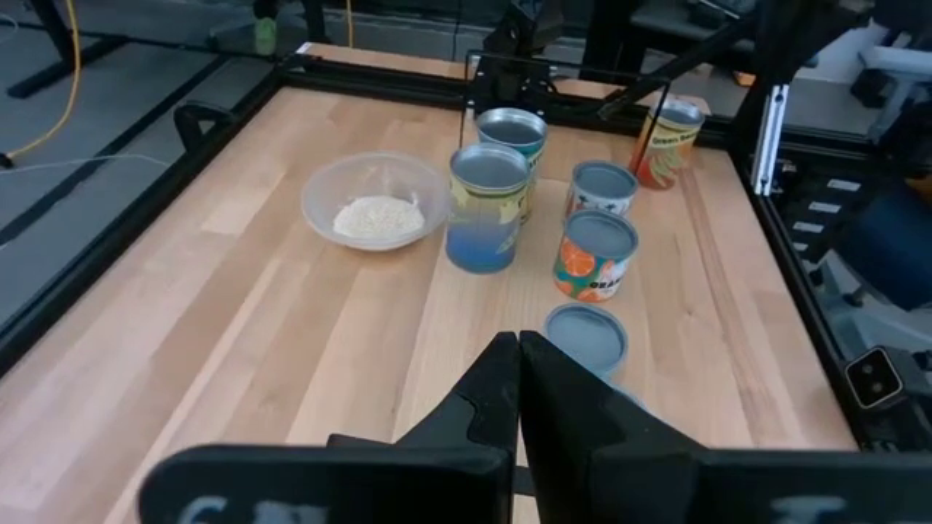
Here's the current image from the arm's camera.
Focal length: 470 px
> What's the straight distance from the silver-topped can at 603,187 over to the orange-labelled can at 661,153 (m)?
0.192 meters
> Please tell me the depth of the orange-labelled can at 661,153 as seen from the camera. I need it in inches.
23.6 inches
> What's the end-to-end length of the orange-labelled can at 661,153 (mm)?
114 millimeters
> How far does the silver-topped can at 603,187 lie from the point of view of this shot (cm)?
46.2 centimeters
